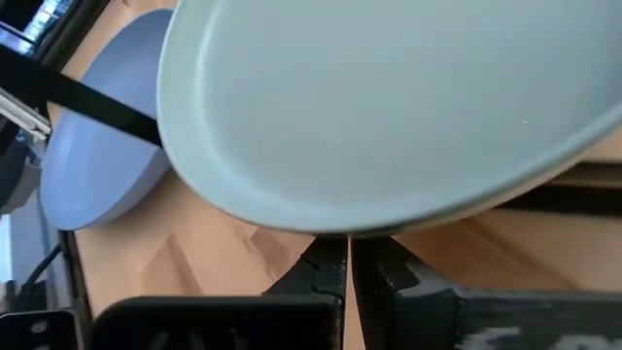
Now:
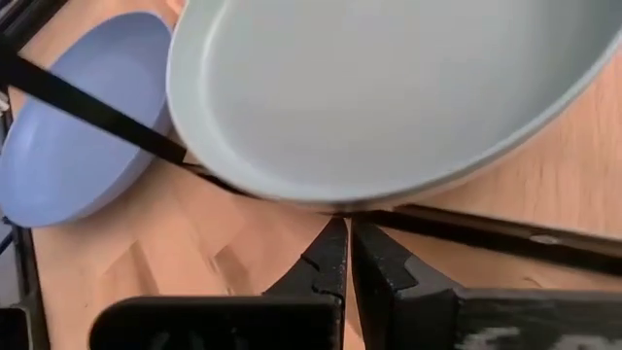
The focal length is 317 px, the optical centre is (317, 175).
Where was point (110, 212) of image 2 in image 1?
[144, 209]
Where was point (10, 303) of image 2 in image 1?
[60, 306]
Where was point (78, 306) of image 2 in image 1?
hidden
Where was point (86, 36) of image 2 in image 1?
[111, 43]
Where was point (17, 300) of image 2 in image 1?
[67, 304]
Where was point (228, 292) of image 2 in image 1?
[269, 274]
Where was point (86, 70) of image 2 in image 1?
[112, 76]
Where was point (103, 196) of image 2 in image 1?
[135, 191]
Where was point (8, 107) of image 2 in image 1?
[49, 129]
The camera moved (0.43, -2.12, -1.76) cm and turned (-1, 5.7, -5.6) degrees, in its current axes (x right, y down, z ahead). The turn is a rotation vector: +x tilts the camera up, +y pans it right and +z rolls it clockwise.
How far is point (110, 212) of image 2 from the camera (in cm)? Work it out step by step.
Same point in image 1: (144, 209)
Lens distortion: small
Corrected for the turn = (144, 209) rotated by (1, -5.7, 5.6) degrees = (98, 186)
Parallax in y = 186 - 212 = -26 px
Pixels from centre = 186 - 175 = 11 px
Depth = (focal length × move down - pixels from centre × move ahead) / parallax = (317 × (-2.12) - 11 × (-1.76)) / (-26) = (-672.04 - (-19.36)) / (-26) = -652.68 / (-26) = 25.1 cm
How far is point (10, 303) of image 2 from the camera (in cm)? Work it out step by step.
Same point in image 1: (60, 306)
Lens distortion: small
Corrected for the turn = (60, 306) rotated by (1, -5.7, 5.6) degrees = (-8, 282)
Parallax in y = 282 - 303 = -21 px
Pixels from centre = 282 - 175 = 107 px
Depth = (focal length × move down - pixels from centre × move ahead) / parallax = (317 × (-2.12) - 107 × (-1.76)) / (-21) = (-672.04 - (-188.32)) / (-21) = -483.72 / (-21) = 23.0 cm
